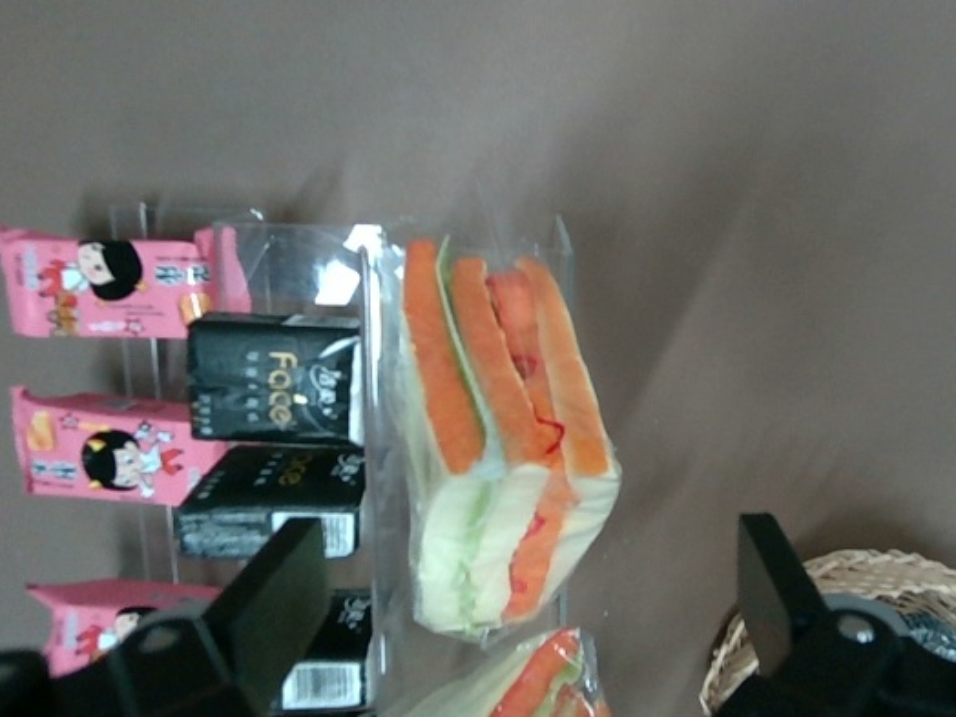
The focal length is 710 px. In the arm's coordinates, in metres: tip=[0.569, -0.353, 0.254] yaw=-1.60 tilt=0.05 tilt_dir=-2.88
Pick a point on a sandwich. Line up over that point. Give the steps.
Sandwich: at (504, 444)
Where the gripper would land: (541, 497)
Offset right in the picture ≈ -0.008 m
Offset up in the picture ≈ 0.013 m
Picture right, in the arm's axes = (cos(yaw), sin(yaw)) = (cos(-1.60), sin(-1.60)) = (-0.029, -1.000)
Picture up, in the arm's axes = (-sin(yaw), cos(yaw)) = (1.000, -0.029)
Move = offset right · picture right + offset up · picture up = -0.008 · (-0.029, -1.000) + 0.013 · (1.000, -0.029) = (0.013, 0.008) m
Goal = tip + move = (0.569, -0.353) + (0.013, 0.008) = (0.582, -0.345) m
Length of the move = √(0.013² + 0.008²) = 0.015 m
Lined up before moving (within 0.02 m)? 0.015 < 0.02, so yes
